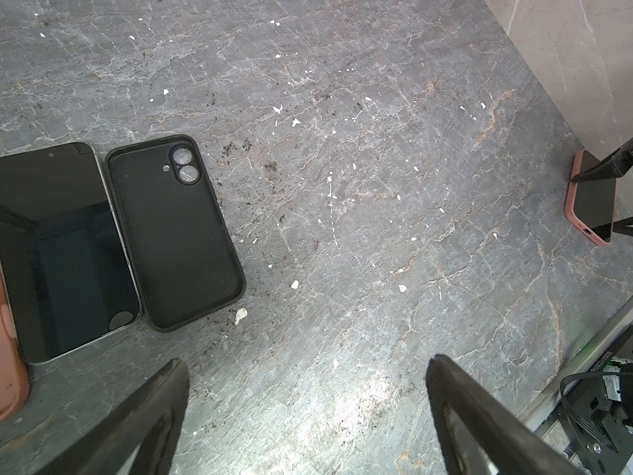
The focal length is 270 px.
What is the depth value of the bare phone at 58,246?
It's 19.2 cm away.

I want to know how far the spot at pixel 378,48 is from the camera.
Maybe 37.6 cm.

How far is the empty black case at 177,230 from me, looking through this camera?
22.3 cm or so.

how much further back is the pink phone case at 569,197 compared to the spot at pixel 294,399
Looks like 18.6 cm.

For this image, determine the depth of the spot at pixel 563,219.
Looks like 39.1 cm.

